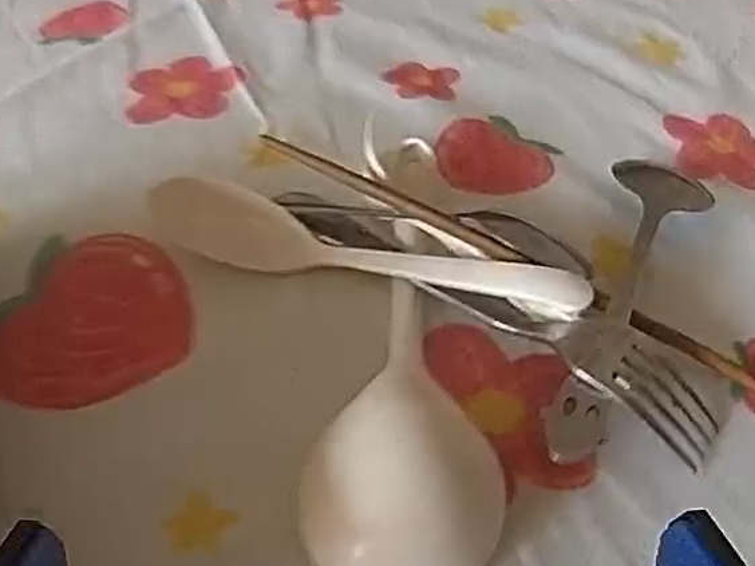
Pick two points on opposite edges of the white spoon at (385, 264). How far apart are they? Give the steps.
Real size ≈ 15.3 cm
Edge pixels: (147, 202), (577, 315)
Size in the image = √((577 − 147)² + (315 − 202)²) = 445 px
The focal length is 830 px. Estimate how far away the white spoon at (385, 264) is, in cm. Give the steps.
Depth = focal length × real size / size in the image = 830 × 15.3 / 445 = 28.5 cm
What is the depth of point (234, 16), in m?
0.410
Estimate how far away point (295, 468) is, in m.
0.232
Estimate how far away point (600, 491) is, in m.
0.227
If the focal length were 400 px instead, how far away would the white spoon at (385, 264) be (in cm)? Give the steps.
Depth = focal length × real size / size in the image = 400 × 15.3 / 445 = 13.8 cm
